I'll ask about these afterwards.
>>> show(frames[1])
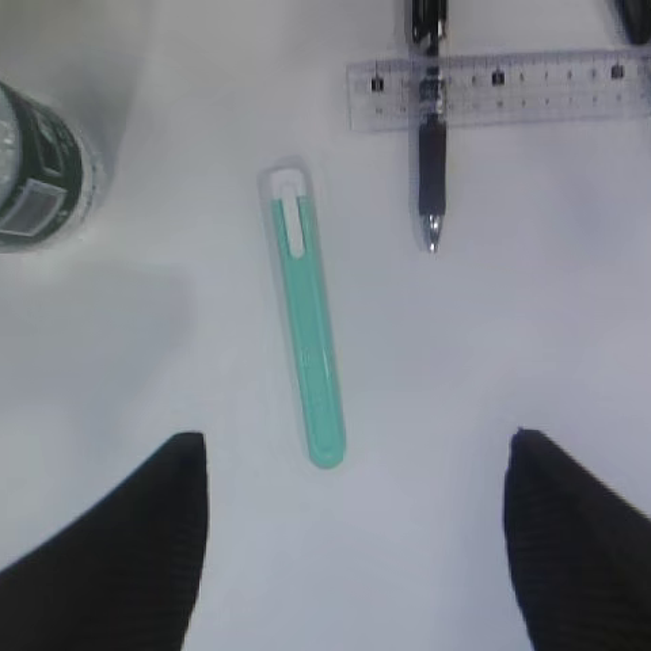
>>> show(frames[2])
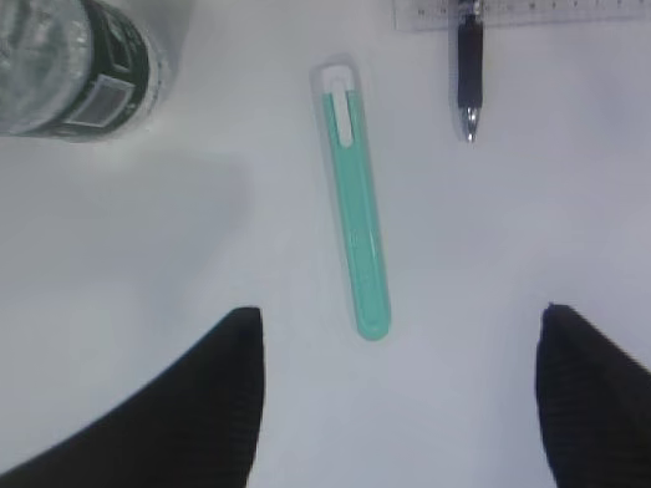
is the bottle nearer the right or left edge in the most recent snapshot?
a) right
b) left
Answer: b
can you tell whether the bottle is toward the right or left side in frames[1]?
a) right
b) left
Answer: b
